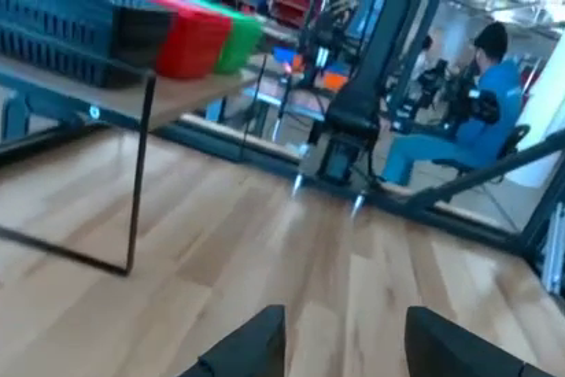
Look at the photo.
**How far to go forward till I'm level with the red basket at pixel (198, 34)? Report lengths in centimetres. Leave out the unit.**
40.2

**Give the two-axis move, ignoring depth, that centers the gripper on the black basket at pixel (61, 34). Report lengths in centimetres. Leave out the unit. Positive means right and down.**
-19.4, -9.4

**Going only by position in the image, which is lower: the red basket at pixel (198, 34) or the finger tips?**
the finger tips

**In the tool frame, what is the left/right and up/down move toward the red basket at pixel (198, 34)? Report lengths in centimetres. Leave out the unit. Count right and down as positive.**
-12.9, -10.9

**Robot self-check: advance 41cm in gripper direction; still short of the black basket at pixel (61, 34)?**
no

